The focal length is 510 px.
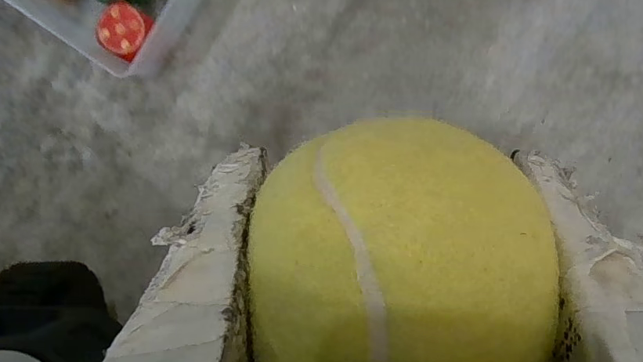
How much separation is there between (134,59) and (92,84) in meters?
0.08

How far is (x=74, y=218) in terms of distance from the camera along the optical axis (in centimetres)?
56.8

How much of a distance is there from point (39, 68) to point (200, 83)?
17.8cm

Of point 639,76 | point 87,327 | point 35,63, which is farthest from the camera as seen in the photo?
point 35,63

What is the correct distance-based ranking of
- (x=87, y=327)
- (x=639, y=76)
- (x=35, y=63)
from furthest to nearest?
(x=35, y=63), (x=639, y=76), (x=87, y=327)

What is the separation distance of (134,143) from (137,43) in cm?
11.3

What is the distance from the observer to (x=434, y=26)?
51.6 centimetres

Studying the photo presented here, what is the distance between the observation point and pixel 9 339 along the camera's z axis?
0.32 metres

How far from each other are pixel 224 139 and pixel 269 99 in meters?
0.06

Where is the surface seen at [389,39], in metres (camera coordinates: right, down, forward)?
(0.070, -0.145, 0.521)

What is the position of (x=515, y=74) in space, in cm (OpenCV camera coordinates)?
(19.9, -10.9, 51.0)

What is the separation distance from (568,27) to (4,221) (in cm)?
64.4

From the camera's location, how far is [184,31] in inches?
21.31

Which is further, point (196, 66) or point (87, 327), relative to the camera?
point (196, 66)

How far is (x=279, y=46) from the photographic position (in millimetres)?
533

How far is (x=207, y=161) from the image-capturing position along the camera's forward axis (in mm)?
546

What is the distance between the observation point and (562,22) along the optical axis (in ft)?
1.65

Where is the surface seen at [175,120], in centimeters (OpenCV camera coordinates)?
(-15.6, -6.4, 54.9)

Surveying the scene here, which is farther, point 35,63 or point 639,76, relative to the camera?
point 35,63

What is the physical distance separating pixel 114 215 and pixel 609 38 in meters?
0.56

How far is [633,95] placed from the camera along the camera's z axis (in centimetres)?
50.0

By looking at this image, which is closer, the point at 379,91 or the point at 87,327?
the point at 87,327

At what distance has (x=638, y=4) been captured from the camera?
49.4 cm
